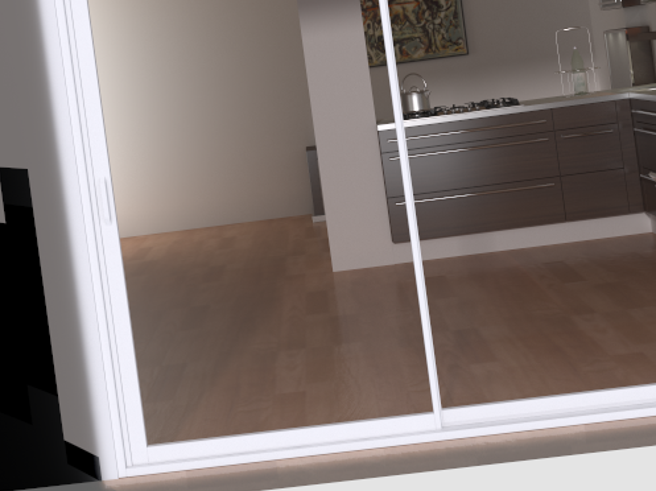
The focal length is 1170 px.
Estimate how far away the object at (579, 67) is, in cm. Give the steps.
Edges: (575, 46), (579, 94)
Real size ≈ 31.9 cm
Size in the image = √((579 − 575)² + (94 − 46)²) = 48 px
Distance from the camera = focal length × real size ÷ size in the image = 1170 × 31.9 ÷ 48 = 777.6 cm
